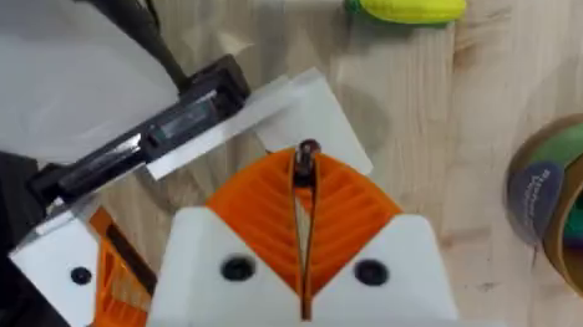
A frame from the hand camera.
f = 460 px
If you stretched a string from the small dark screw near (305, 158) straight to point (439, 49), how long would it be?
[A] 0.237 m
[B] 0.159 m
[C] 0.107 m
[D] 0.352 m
[A] 0.237 m
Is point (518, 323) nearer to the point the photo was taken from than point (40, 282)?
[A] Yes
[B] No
[B] No
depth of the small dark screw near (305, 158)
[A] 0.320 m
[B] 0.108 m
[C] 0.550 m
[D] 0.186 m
[D] 0.186 m
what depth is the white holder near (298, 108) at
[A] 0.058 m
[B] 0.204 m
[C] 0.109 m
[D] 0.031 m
[B] 0.204 m
